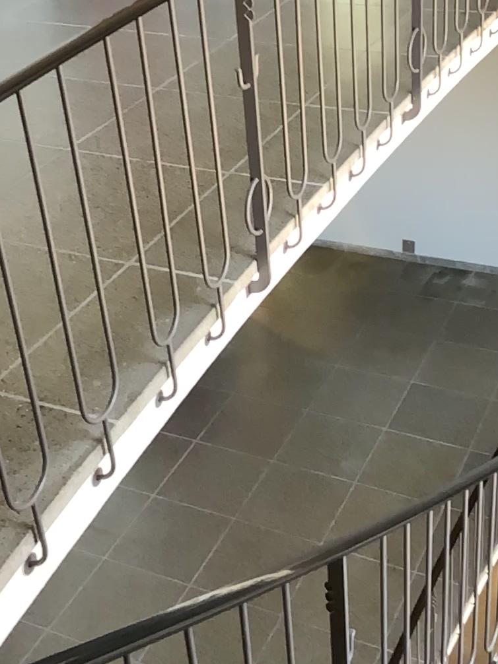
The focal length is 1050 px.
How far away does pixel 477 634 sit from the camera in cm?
358

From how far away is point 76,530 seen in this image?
245 cm

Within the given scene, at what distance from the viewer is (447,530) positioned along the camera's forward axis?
3127 millimetres

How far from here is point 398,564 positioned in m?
2.67

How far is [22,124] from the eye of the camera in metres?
2.12

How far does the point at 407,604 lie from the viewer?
2801mm

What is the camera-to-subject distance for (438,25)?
4362mm
